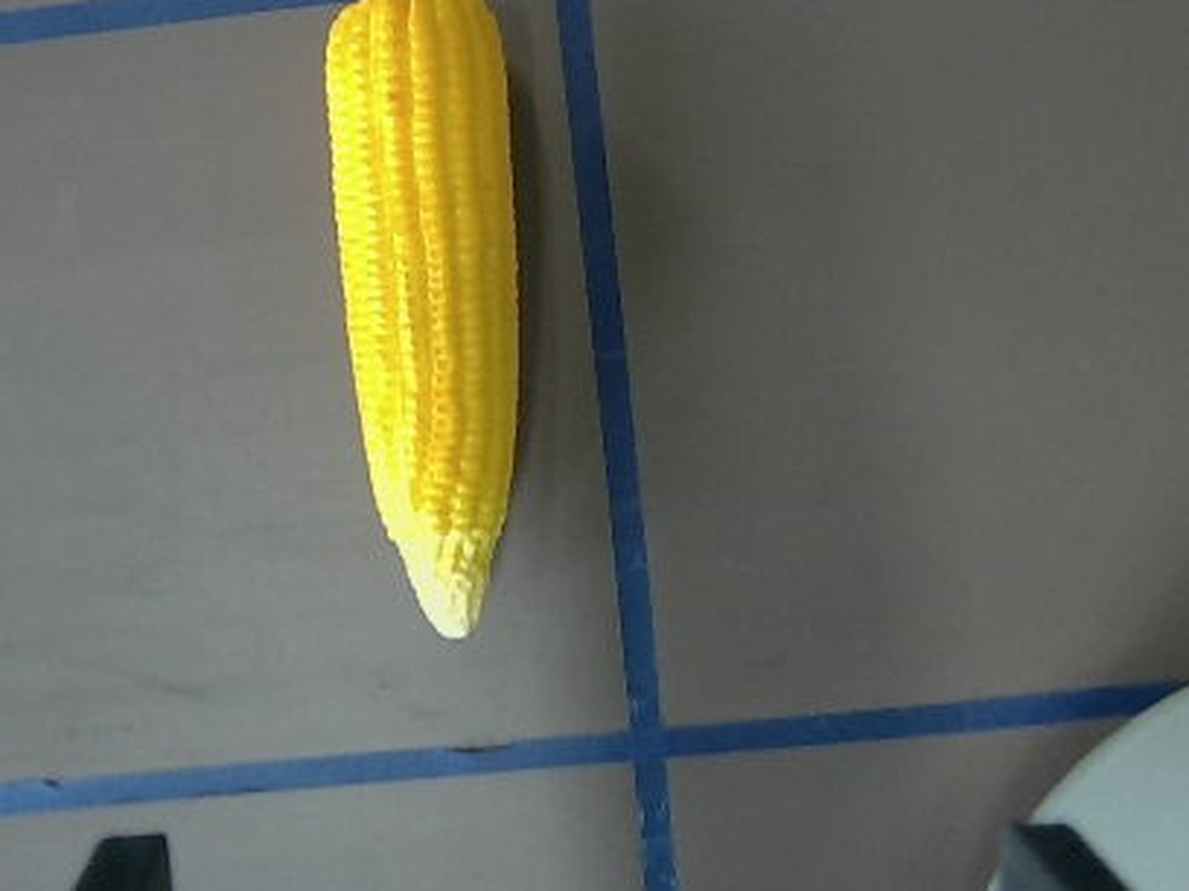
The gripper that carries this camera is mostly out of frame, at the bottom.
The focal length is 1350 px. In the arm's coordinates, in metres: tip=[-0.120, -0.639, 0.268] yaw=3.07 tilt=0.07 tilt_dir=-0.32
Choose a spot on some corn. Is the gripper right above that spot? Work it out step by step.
Corn: at (412, 59)
Spot straight below the gripper: (566, 490)
Gap right in the picture ~ -0.040 m
Gap up in the picture ~ 0.124 m
Picture right, in the arm's axes = (cos(yaw), sin(yaw)) = (cos(3.07), sin(3.07)) = (-0.997, 0.072)
Picture up, in the arm's axes = (-sin(yaw), cos(yaw)) = (-0.072, -0.997)
Move = gap right * picture right + gap up * picture up = -0.040 * (-0.997, 0.072) + 0.124 * (-0.072, -0.997) = (0.031, -0.127) m
Target = tip + move = (-0.120, -0.639) + (0.031, -0.127) = (-0.089, -0.766) m
Length of the move = sqrt(0.031**2 + (-0.127)**2) = 0.131 m
Lined up (within 0.02 m)? 0.131 >= 0.02, so no
